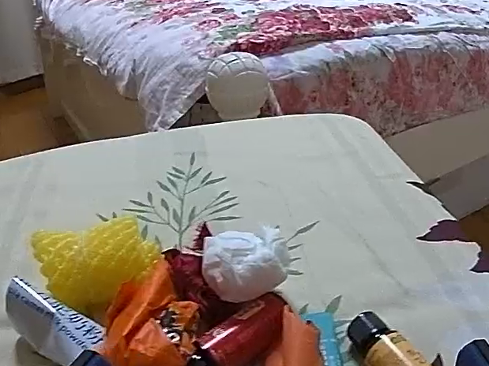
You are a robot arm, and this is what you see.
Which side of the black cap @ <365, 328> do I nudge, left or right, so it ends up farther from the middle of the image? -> left
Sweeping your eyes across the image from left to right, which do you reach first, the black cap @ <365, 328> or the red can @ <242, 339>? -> the red can
